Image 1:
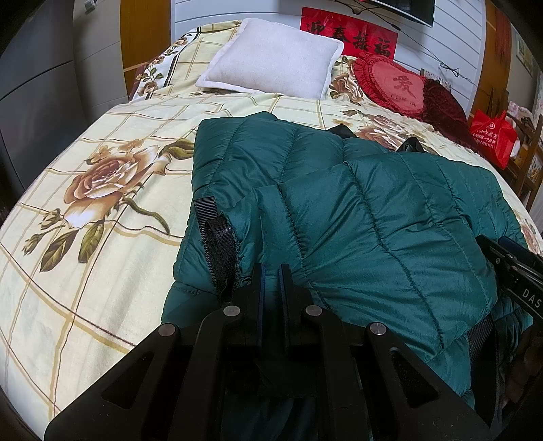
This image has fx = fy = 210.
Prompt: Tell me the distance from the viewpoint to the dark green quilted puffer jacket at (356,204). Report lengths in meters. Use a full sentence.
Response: The z-distance from the camera to the dark green quilted puffer jacket at (356,204) is 0.12 m.

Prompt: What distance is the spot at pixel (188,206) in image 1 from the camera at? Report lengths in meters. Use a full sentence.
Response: In camera coordinates, the spot at pixel (188,206) in image 1 has a depth of 0.19 m.

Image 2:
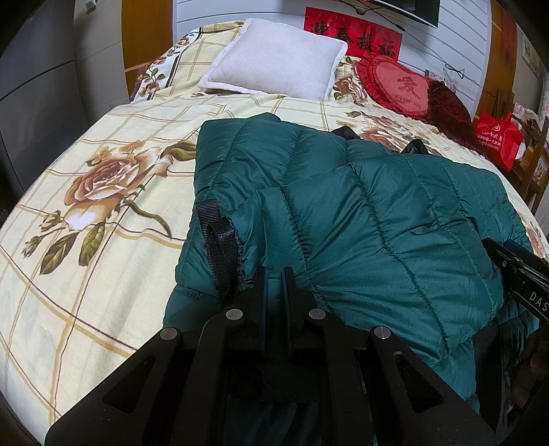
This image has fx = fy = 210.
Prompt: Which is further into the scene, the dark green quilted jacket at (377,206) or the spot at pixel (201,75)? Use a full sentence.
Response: Comparing the spot at pixel (201,75) and the dark green quilted jacket at (377,206), the more distant object is the spot at pixel (201,75).

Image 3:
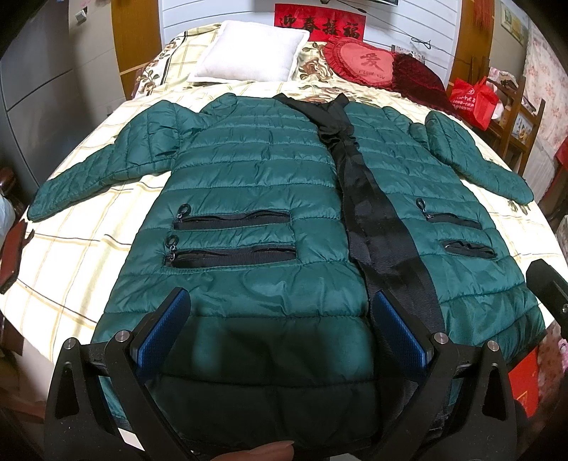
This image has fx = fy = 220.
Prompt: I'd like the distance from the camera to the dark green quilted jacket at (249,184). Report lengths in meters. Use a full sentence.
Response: Measured from the camera, the dark green quilted jacket at (249,184) is 0.22 m away.

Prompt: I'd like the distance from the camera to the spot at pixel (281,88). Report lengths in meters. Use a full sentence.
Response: The scene depth at the spot at pixel (281,88) is 0.57 m.

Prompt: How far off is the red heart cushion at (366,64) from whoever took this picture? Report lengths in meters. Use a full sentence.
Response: Measured from the camera, the red heart cushion at (366,64) is 0.80 m away.

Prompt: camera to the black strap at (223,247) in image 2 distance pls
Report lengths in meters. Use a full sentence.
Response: Seen from the camera, the black strap at (223,247) in image 2 lies at a depth of 0.11 m.

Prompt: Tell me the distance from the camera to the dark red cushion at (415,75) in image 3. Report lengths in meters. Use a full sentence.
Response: Measured from the camera, the dark red cushion at (415,75) in image 3 is 0.81 m away.

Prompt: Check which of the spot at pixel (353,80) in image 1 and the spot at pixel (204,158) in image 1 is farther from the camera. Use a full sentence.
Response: Between the spot at pixel (353,80) in image 1 and the spot at pixel (204,158) in image 1, the one lying at greater depth is the spot at pixel (353,80) in image 1.

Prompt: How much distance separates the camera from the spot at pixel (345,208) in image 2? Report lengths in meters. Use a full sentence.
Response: From the lens, the spot at pixel (345,208) in image 2 is about 0.12 m away.

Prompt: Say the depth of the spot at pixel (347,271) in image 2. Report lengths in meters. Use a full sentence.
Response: Relative to the camera, the spot at pixel (347,271) in image 2 sits at a depth of 0.11 m.

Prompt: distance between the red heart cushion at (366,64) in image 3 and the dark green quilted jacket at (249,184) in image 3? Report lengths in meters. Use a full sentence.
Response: A straight line from the red heart cushion at (366,64) in image 3 to the dark green quilted jacket at (249,184) in image 3 would be 1.08 m long.

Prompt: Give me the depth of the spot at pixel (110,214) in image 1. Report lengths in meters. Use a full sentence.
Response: Looking through the camera, the spot at pixel (110,214) in image 1 is about 0.17 m away.

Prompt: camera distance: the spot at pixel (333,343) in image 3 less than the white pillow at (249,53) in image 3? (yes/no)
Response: yes

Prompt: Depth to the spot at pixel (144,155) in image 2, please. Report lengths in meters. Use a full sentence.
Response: Relative to the camera, the spot at pixel (144,155) in image 2 sits at a depth of 0.26 m.

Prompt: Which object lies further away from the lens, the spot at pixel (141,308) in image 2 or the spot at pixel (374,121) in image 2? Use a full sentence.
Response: Depth comparison of the spot at pixel (141,308) in image 2 and the spot at pixel (374,121) in image 2: the farther is the spot at pixel (374,121) in image 2.

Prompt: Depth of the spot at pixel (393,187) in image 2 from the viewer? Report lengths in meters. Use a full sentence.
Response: Measured from the camera, the spot at pixel (393,187) in image 2 is 0.12 m away.

